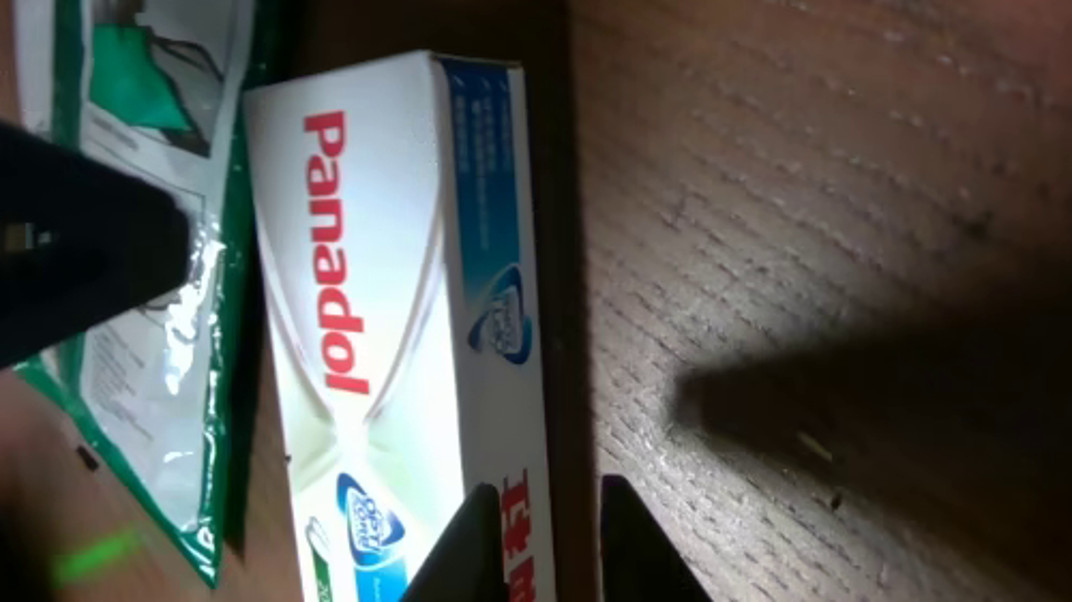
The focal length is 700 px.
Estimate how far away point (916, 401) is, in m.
0.088
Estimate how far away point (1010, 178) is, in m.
0.078
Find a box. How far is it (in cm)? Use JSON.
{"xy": [391, 159], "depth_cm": 10.2}
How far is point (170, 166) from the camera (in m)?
0.163
